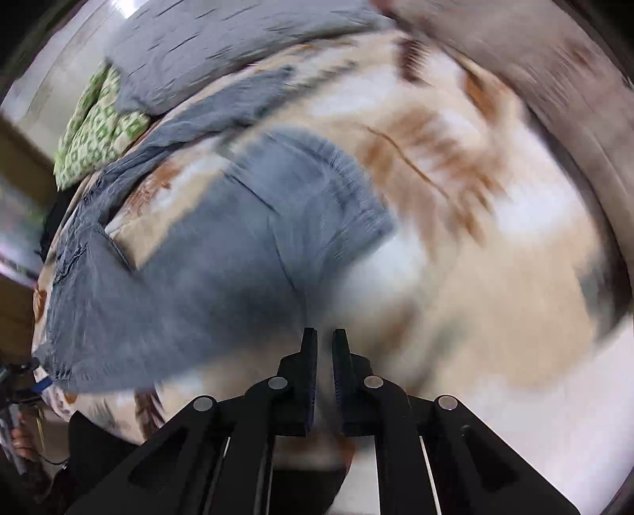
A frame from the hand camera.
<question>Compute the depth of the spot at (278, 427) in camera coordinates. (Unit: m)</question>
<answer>0.064 metres.</answer>
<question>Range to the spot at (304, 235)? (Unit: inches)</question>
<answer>6.0 inches.</answer>
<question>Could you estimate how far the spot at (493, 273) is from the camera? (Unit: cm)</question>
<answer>11.9 centimetres.</answer>
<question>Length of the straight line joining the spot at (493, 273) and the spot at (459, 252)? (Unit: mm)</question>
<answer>25 millimetres.</answer>
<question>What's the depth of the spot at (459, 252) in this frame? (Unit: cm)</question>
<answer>12.8 centimetres.</answer>
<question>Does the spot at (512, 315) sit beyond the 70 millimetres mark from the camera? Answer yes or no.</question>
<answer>Yes.</answer>
